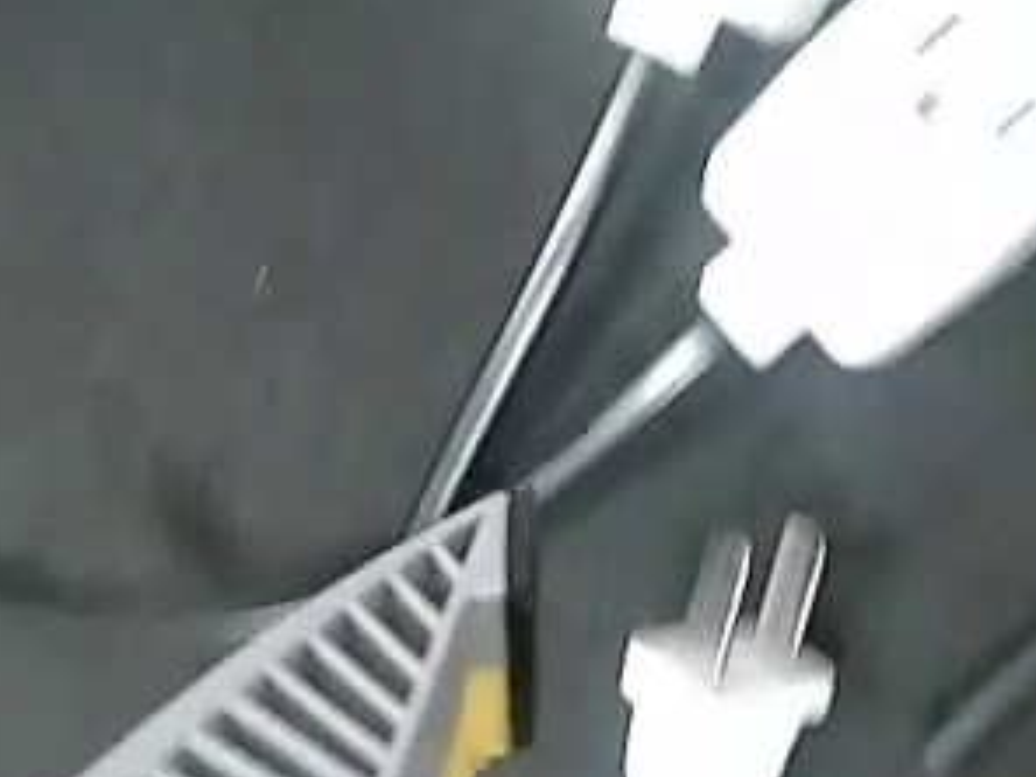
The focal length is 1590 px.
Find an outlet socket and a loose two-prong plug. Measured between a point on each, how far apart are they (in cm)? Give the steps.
Outlet socket: pixel (953, 152), depth ≈ 16.3 cm
Loose two-prong plug: pixel (712, 740), depth ≈ 17.4 cm
Gap across the image ≈ 6.7 cm
Depth gap = 17.4 - 16.3 = 1.1 cm
Total distance = √(gap across the image² + depth gap²) = √(6.7² + 1.1²) = 6.8 cm
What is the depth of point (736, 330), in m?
0.175
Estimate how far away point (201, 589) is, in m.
0.206
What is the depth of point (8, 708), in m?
0.214
